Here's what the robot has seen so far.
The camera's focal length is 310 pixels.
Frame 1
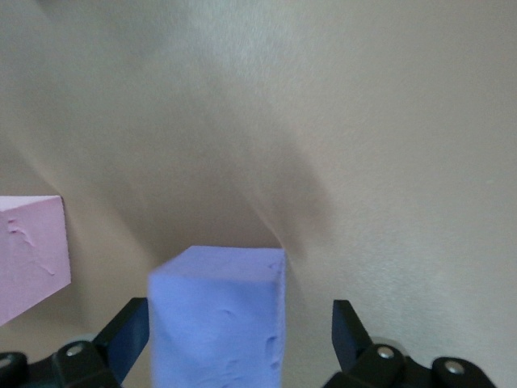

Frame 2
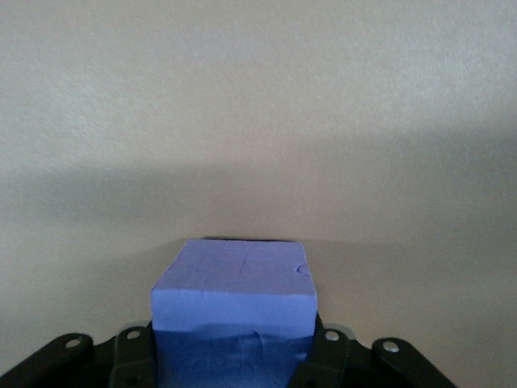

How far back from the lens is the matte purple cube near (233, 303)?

About 10.7 cm from the camera.

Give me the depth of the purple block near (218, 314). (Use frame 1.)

14.2 cm or so.

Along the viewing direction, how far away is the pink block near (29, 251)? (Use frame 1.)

Roughly 17.9 cm.

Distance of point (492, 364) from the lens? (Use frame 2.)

17.9 cm or so.

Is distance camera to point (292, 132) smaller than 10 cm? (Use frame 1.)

no

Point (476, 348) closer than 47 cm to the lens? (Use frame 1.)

yes

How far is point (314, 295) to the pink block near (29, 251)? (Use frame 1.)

17.2 cm or so.

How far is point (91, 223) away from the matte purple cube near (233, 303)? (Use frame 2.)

It comes to 10.9 cm.

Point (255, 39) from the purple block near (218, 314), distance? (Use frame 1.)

Around 15.1 cm.

